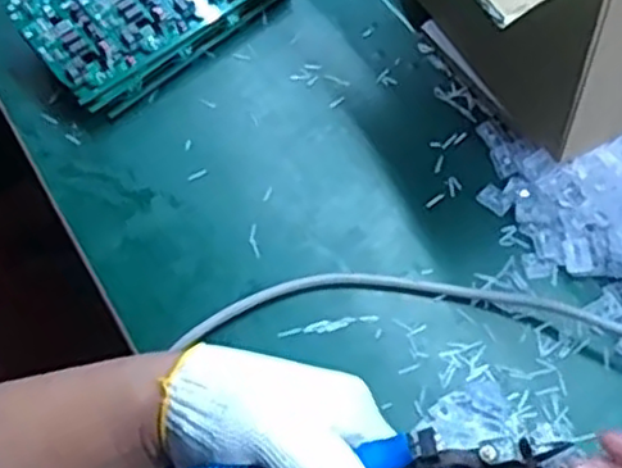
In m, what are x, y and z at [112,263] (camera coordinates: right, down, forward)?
(-0.127, 0.019, 0.551)

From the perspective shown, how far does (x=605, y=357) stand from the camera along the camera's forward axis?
51.8 centimetres

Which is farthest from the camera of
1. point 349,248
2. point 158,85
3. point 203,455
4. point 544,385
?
point 158,85

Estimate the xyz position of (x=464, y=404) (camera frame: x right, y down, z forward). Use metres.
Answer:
(0.089, 0.099, 0.502)

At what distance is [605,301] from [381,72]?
23.0cm

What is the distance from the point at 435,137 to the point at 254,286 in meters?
0.167

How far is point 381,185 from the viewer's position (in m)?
0.585

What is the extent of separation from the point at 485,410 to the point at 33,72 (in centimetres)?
40.6

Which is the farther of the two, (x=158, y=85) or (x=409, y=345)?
(x=158, y=85)

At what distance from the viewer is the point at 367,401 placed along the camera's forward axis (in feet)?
1.438

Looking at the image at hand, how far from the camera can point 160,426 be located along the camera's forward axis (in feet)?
1.409

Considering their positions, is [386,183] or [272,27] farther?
[272,27]

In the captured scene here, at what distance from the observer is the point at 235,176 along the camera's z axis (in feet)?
1.934

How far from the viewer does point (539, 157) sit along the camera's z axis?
572 mm

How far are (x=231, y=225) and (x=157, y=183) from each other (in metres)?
0.067

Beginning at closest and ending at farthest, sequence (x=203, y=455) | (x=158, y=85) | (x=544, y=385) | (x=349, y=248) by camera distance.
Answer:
(x=203, y=455)
(x=544, y=385)
(x=349, y=248)
(x=158, y=85)

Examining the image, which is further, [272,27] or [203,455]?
[272,27]

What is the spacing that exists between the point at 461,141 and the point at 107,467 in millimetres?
315

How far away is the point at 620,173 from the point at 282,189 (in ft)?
0.724

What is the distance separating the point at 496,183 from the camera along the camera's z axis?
0.572 metres

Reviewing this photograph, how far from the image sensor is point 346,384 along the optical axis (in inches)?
17.28

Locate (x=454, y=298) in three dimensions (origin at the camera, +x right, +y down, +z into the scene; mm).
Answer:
(90, 40, 538)

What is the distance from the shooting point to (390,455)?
1.292ft
